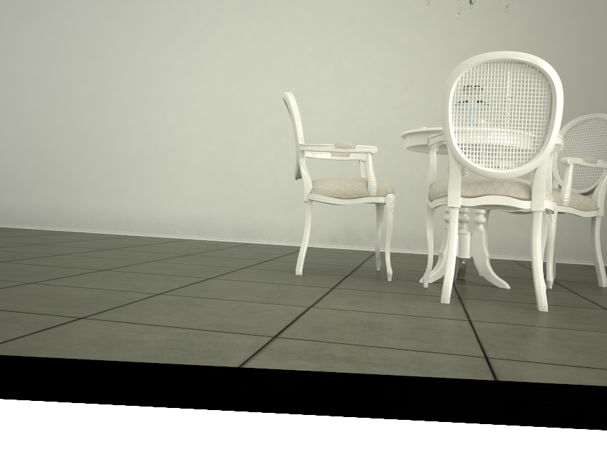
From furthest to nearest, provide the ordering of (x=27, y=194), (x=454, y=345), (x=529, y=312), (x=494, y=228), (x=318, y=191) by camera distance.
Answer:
(x=27, y=194), (x=494, y=228), (x=318, y=191), (x=529, y=312), (x=454, y=345)

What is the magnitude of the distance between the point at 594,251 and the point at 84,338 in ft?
10.2

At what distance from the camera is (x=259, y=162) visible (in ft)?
20.1

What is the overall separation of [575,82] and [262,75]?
291cm

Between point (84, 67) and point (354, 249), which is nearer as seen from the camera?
point (354, 249)

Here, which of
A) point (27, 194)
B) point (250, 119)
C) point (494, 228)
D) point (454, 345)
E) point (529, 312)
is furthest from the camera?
point (27, 194)

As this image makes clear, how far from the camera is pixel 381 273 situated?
3.84 metres

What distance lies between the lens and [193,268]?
139 inches

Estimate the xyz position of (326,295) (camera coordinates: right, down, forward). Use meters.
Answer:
(0.10, 0.29, 2.73)

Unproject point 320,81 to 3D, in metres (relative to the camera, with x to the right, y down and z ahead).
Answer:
(0.17, -1.43, 5.98)

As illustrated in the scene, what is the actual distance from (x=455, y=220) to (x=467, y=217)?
906 millimetres

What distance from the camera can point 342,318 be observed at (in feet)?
7.22

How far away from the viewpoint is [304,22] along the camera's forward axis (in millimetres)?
6003

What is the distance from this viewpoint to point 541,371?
160 cm

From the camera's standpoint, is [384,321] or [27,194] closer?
[384,321]

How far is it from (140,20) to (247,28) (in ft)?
3.90

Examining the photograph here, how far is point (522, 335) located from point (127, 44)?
5484mm

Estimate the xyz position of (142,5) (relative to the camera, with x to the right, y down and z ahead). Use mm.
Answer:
(-1698, -2333, 6317)

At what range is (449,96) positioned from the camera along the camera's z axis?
2613mm

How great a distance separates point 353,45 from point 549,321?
4.15m

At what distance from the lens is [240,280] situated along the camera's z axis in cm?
311

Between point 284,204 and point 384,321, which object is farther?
point 284,204

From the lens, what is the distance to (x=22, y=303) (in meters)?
2.14
